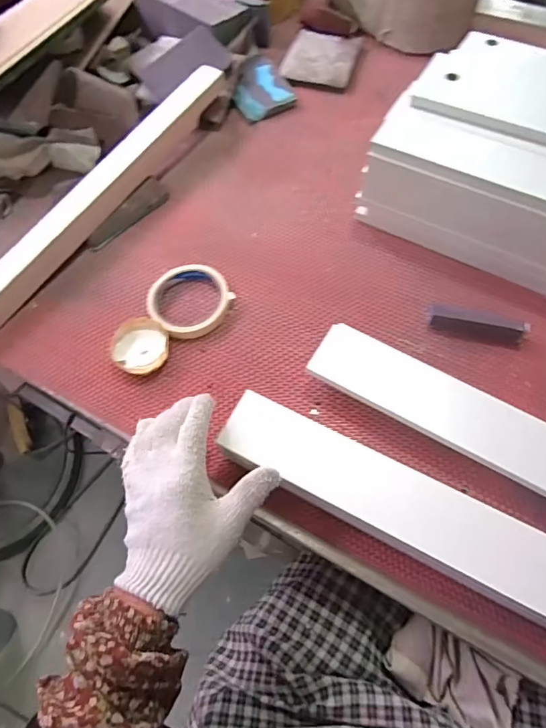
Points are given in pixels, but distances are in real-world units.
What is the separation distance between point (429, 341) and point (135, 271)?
0.360 m

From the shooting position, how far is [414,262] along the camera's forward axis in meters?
0.551

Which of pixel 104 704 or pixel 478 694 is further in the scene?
pixel 478 694

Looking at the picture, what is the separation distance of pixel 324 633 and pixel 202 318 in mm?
355

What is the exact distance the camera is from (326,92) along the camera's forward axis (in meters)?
0.683

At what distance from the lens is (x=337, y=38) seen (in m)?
0.722

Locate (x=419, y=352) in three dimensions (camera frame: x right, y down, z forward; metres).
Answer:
(0.159, -0.013, 0.498)

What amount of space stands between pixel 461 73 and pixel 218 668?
690 mm

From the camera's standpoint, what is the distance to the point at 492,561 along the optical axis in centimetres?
36.5

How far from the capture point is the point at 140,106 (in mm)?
683

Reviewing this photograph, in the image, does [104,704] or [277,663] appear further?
[277,663]

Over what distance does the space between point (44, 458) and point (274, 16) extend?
1063mm

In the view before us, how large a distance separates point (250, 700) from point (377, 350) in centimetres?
34.9

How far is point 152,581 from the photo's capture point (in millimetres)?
333

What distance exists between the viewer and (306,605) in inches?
18.05

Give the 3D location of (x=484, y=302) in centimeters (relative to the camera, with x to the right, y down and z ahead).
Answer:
(23.7, -6.9, 51.5)

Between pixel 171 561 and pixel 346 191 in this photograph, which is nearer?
pixel 171 561

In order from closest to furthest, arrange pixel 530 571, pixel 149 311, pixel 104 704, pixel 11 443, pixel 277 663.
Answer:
pixel 104 704, pixel 530 571, pixel 277 663, pixel 149 311, pixel 11 443

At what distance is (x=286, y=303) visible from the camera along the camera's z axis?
537mm

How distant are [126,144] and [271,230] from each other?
0.722 feet

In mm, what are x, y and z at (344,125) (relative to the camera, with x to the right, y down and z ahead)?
(101, -335, 649)

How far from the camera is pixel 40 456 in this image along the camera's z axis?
113.4 cm

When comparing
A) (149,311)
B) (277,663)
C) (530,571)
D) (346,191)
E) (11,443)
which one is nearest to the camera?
(530,571)
